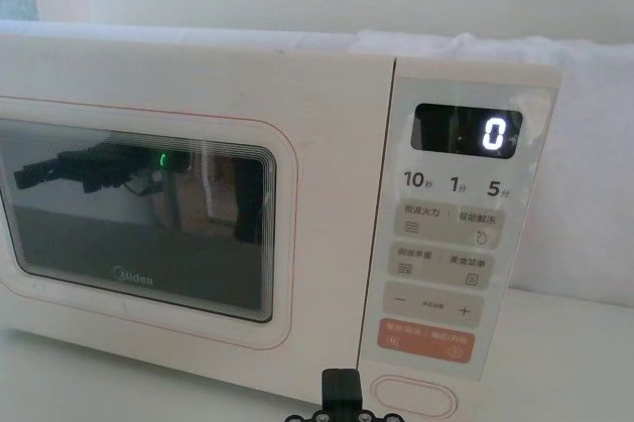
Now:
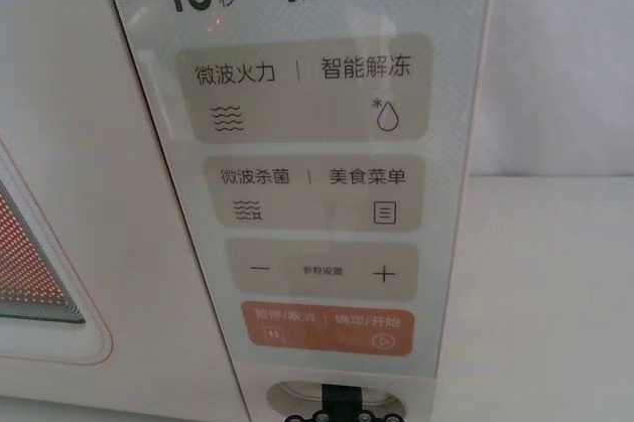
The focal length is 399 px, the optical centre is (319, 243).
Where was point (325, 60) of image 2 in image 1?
[461, 213]
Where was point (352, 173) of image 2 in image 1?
[460, 259]
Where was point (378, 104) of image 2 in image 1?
[479, 232]
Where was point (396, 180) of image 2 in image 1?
[480, 265]
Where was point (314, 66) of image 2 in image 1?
[456, 214]
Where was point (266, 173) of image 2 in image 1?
[421, 252]
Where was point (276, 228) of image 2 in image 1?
[416, 279]
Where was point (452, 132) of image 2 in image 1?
[508, 249]
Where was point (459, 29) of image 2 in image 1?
[516, 212]
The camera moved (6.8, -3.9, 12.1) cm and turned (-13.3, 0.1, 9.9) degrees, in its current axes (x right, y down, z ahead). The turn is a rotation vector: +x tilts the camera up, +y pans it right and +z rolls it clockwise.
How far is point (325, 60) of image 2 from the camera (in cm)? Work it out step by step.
Match in image 1: (461, 213)
Lens distortion: small
Corrected for the turn = (461, 213) rotated by (13.3, -0.1, -9.9) degrees = (452, 91)
Disparity in x = 452 − 325 = 127 px
Pixels from centre = 452 − 319 = 133 px
Depth = (focal length × move right − pixels from centre × move ahead) / disparity = (399 × 6.8 − 133 × 12.1) / 127 = (2713.2 − 1609.3) / 127 = 1103.9 / 127 = 8.7 cm
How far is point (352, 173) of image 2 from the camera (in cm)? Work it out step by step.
Match in image 1: (460, 259)
Lens distortion: small
Corrected for the turn = (460, 259) rotated by (13.3, -0.1, -9.9) degrees = (455, 141)
Disparity in x = 455 − 352 = 103 px
Pixels from centre = 455 − 319 = 136 px
Depth = (focal length × move right − pixels from centre × move ahead) / disparity = (399 × 6.8 − 136 × 12.1) / 103 = (2713.2 − 1645.6) / 103 = 1067.6 / 103 = 10.4 cm
